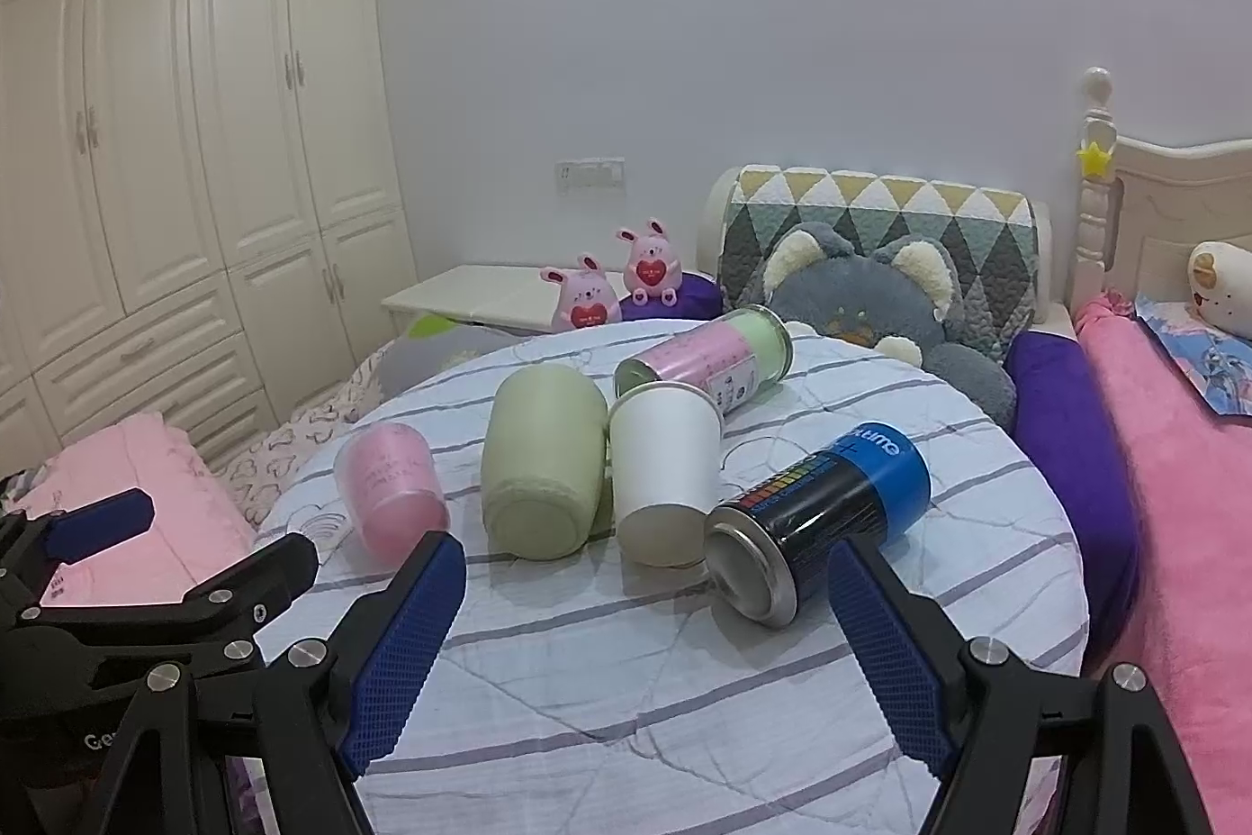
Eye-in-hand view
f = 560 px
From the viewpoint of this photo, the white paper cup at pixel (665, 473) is 27.6 cm away.
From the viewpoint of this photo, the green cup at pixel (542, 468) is 27.9 cm away.
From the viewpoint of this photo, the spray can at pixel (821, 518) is 22.5 cm away.
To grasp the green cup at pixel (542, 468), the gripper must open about 6.9 cm.
